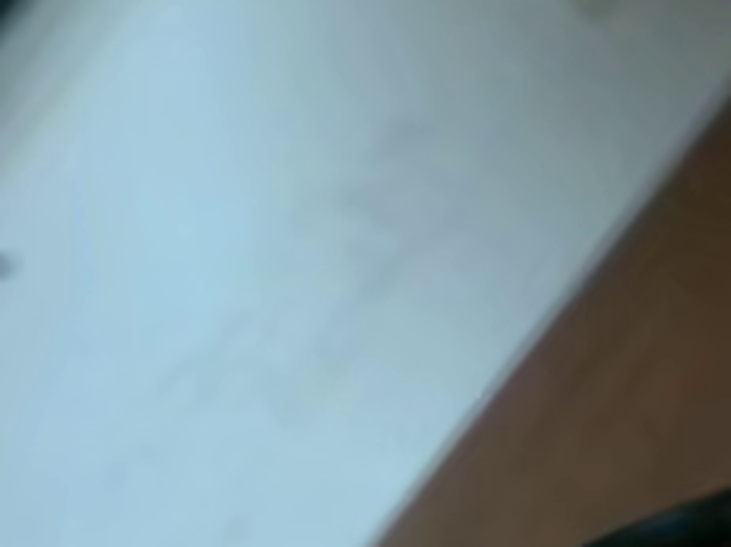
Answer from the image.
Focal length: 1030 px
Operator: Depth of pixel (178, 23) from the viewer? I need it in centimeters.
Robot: Maybe 57.5 cm.
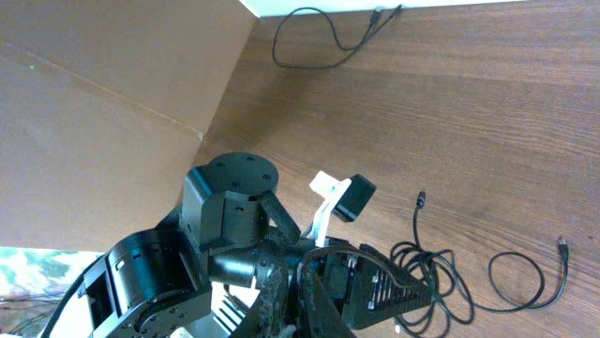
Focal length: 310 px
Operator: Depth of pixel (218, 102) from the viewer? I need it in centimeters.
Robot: Maybe 95.7 cm.
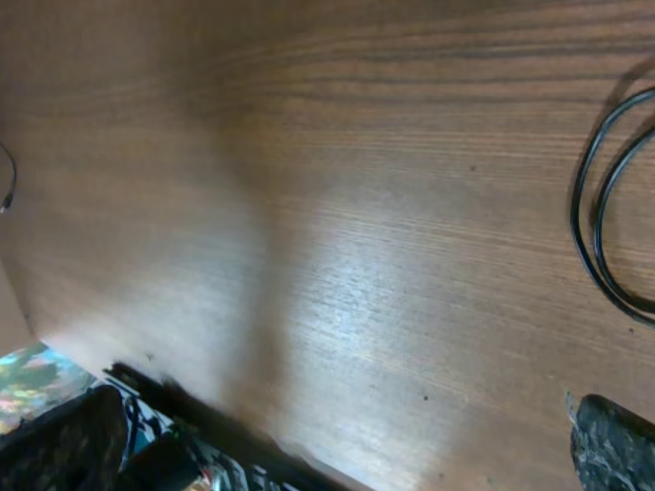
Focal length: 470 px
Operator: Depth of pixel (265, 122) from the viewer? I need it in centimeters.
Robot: Maybe 31.1 cm.
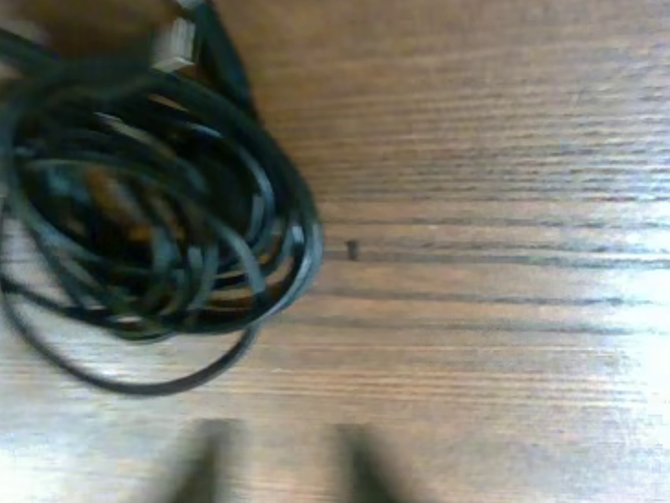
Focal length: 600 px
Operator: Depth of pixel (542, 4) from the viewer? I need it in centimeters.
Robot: Maybe 12.2 cm.
